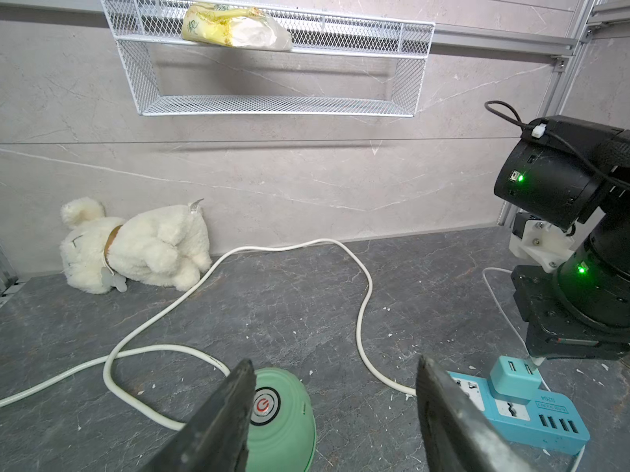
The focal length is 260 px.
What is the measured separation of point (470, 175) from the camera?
0.678 metres

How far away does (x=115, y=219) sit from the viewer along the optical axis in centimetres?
52.7

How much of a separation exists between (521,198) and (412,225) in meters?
0.522

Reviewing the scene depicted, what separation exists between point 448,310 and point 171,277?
1.655 ft

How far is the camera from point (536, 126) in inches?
7.28

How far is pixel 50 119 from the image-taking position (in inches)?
18.60

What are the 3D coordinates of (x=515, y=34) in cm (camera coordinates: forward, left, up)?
(50.6, -42.4, 39.9)

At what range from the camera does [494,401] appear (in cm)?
31.2

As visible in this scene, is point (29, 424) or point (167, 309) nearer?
point (29, 424)

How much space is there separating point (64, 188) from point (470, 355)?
75.5 cm

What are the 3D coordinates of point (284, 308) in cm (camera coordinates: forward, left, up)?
(47.9, 5.2, -11.8)

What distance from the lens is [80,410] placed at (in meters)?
0.350

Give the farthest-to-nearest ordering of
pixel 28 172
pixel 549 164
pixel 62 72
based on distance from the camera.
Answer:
pixel 28 172 > pixel 62 72 > pixel 549 164

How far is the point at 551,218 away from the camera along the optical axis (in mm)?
191

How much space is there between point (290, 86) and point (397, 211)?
1.255 feet

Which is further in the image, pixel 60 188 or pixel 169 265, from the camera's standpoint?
pixel 60 188

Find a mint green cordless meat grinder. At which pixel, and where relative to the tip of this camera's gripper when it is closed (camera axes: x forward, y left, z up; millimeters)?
[286,421], offset (131, 30, -97)

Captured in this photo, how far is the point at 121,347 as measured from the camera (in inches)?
16.26
